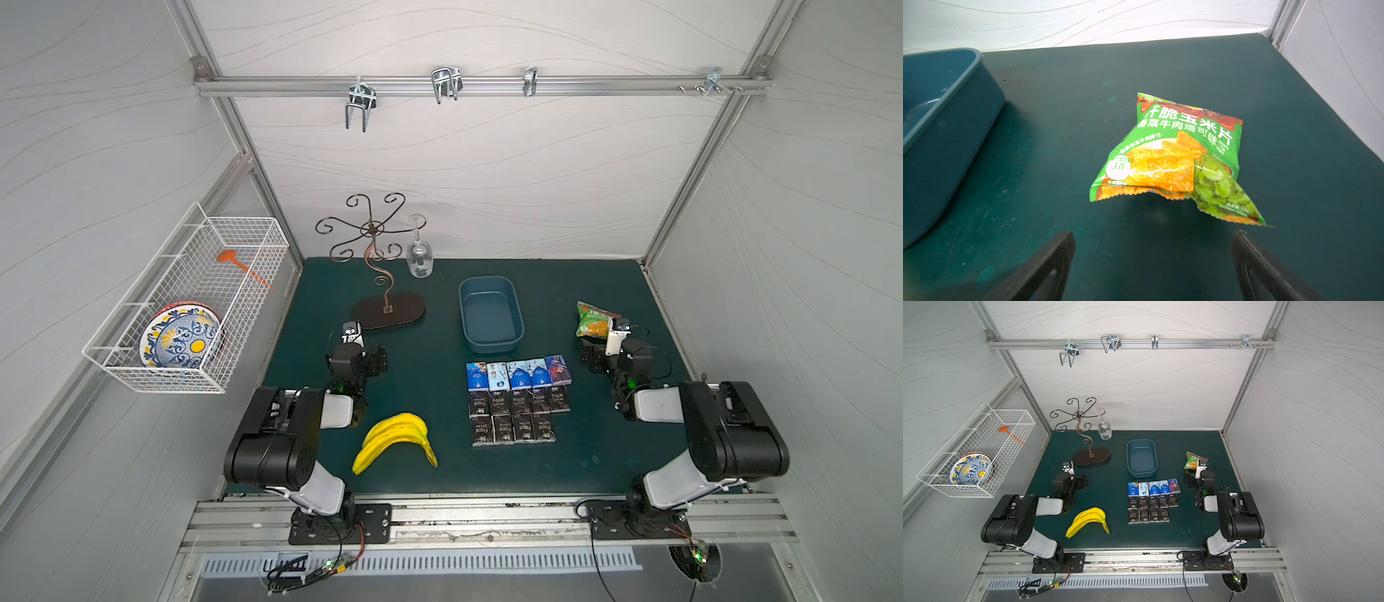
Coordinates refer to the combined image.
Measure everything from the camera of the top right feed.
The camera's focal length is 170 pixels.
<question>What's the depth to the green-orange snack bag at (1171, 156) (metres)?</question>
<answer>Approximately 0.130 metres.</answer>
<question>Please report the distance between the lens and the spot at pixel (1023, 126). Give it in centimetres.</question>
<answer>Close to 24.0 centimetres.</answer>
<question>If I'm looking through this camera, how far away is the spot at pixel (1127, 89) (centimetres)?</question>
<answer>Somewhere near 28.8 centimetres.</answer>
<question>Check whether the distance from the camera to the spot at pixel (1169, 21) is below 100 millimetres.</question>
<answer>Nope.</answer>
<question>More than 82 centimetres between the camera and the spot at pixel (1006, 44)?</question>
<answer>Nope.</answer>
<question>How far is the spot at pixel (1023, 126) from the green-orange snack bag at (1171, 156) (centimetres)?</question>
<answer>About 22.5 centimetres, straight-line.</answer>
